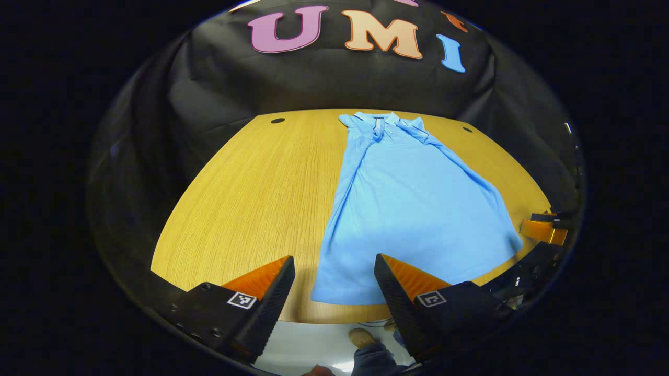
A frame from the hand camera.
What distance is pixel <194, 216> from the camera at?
Depth: 22.1 cm.
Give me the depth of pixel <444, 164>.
Roughly 31.5 cm from the viewpoint.
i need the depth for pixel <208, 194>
Maybe 26.3 cm.
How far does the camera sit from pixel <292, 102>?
The camera is 59.1 cm from pixel <292, 102>.
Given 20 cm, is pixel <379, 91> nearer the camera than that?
No
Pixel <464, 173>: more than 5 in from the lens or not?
Yes
